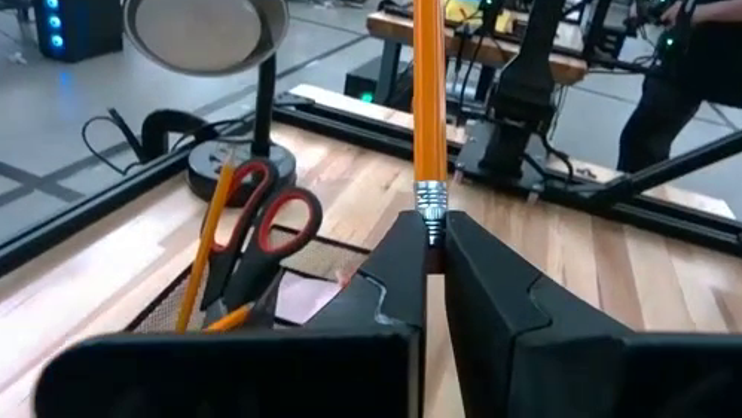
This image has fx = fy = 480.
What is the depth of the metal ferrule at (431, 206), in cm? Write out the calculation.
Actual size ≈ 1.4 cm
Edge pixels: (431, 182), (431, 244)
Size in pixels = 244 − 182 = 62 px
Depth = focal length × actual size / size in pixels = 480 × 1.4 / 62 = 10.8 cm
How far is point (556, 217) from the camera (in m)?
0.637
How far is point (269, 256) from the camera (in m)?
0.306
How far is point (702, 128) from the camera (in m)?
3.549
